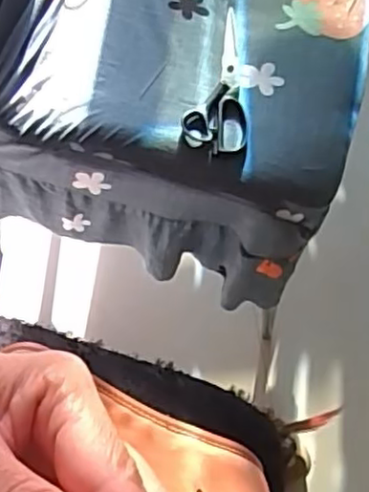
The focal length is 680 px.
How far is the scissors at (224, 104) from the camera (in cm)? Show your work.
Edges: (229, 8), (229, 156)
Real size across the view ≈ 17.0 cm
Size in the image = 156 − 8 = 148 px
Distance = focal length × real size / size in the image = 680 × 17.0 / 148 = 78.1 cm
